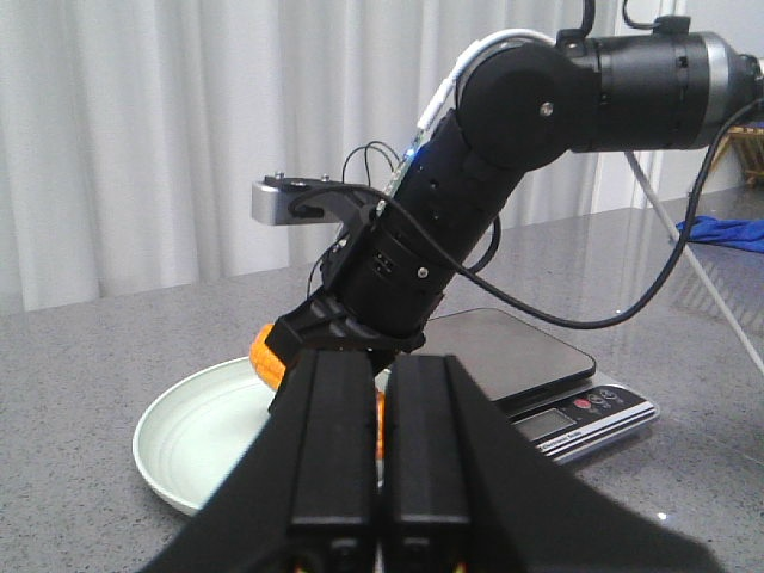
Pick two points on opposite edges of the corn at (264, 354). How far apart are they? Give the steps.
True size: about 4.1 cm
Endpoints: (257, 332), (276, 391)
Size in pixels = sqrt((276 - 257)^2 + (391 - 332)^2) = 62 px
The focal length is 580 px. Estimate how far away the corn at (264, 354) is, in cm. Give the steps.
Depth = focal length * true size / size in pixels = 580 * 4.1 / 62 = 38.4 cm
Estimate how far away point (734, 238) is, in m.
0.953
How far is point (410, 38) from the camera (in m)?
0.834
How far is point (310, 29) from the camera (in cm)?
74.5
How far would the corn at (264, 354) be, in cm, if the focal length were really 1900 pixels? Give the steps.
Depth = focal length * true size / size in pixels = 1900 * 4.1 / 62 = 125.6 cm
